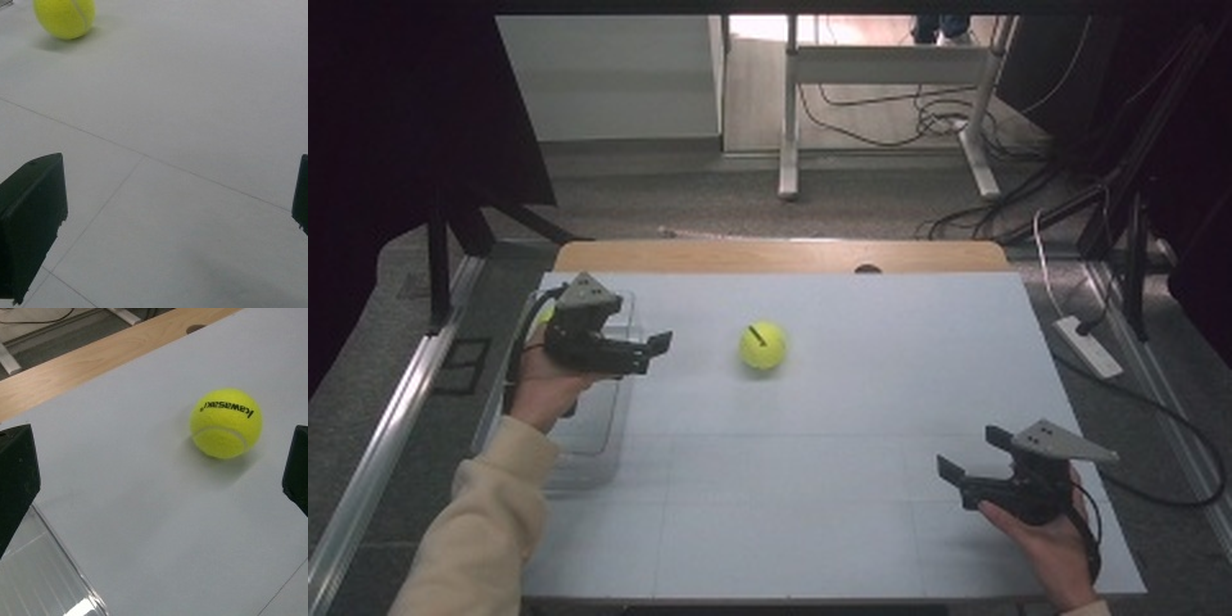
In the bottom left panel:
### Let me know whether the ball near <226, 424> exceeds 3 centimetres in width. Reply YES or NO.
YES

